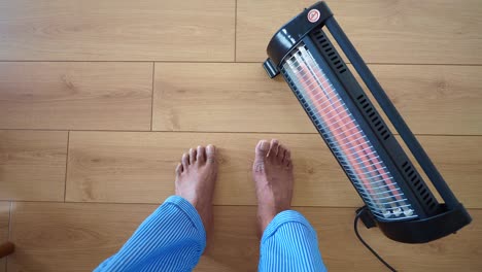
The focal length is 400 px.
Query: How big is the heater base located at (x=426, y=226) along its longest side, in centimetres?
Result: 19.2 cm
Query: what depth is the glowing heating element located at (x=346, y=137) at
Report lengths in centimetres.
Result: 93.7 cm
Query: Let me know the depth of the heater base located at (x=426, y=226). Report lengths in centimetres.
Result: 88.4 cm
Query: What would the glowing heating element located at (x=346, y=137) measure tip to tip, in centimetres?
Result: 46.9 cm
